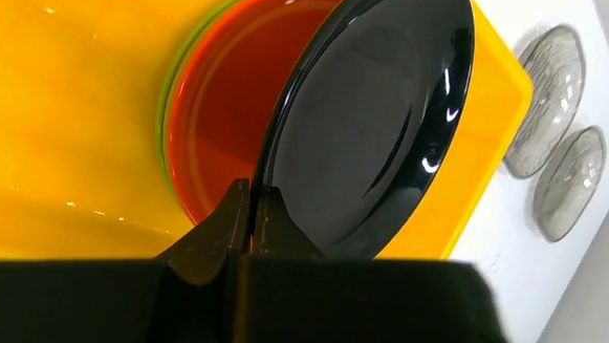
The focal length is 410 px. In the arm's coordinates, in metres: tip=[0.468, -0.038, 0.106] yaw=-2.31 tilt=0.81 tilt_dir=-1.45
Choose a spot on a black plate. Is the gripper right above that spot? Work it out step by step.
Black plate: at (365, 120)
Spot straight below the gripper: (191, 149)
Error right in the image: about 0.064 m
Error up in the image: about 0.016 m
Image right, in the arm's axes = (cos(yaw), sin(yaw)) = (cos(-2.31), sin(-2.31)) = (-0.674, -0.739)
Image up, in the arm's axes = (-sin(yaw), cos(yaw)) = (0.739, -0.674)
Move = error right * image right + error up * image up = 0.064 * (-0.674, -0.739) + 0.016 * (0.739, -0.674) = (-0.031, -0.058) m
Goal = tip + move = (0.468, -0.038) + (-0.031, -0.058) = (0.437, -0.096) m
Length of the move = sqrt((-0.031)^2 + (-0.058)^2) = 0.066 m
Lined up (within 0.02 m)? 0.066 >= 0.02, so no
